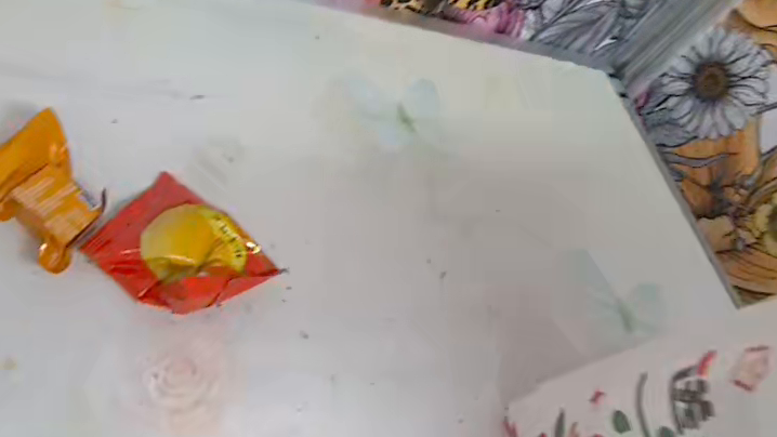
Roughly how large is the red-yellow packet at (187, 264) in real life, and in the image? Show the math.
Physical size ≈ 8.0 cm
Edges: (126, 206), (225, 300)
Apparent size = √((225 − 126)² + (300 − 206)²) = 137 px
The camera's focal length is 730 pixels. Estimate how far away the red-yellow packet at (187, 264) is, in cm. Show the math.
Distance = focal length × physical size / apparent size = 730 × 8.0 / 137 = 42.6 cm
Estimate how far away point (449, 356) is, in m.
0.495
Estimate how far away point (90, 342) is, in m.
0.383
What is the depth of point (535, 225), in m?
0.630
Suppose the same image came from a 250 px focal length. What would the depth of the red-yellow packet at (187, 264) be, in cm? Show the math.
Distance = focal length × physical size / apparent size = 250 × 8.0 / 137 = 14.6 cm
